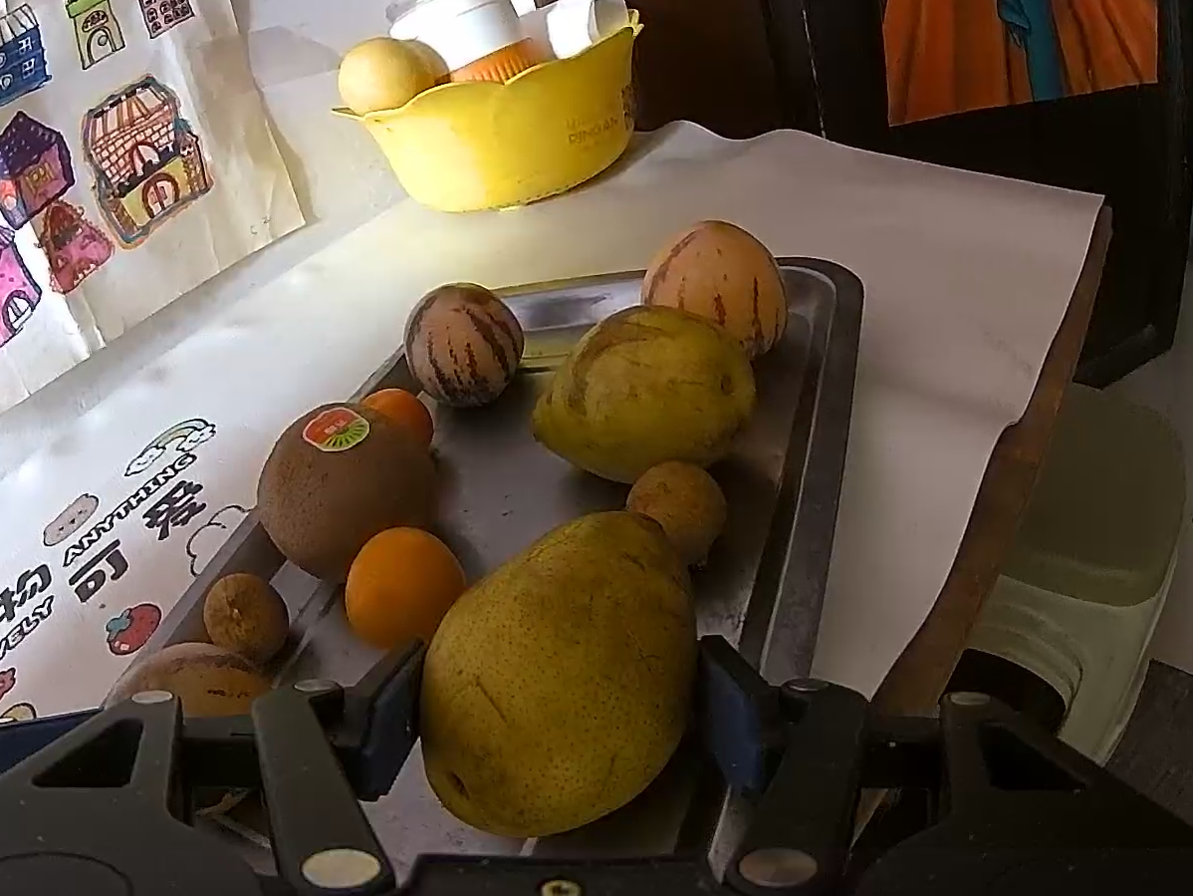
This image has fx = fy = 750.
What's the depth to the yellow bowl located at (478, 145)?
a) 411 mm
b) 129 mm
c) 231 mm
a
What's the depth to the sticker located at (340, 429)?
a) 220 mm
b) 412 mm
a
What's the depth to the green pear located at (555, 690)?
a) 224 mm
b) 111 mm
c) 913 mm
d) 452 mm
b
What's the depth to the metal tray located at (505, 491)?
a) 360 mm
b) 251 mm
b
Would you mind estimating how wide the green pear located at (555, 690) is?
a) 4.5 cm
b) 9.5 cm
a
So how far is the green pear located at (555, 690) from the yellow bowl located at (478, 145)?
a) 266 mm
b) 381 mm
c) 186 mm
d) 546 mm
b
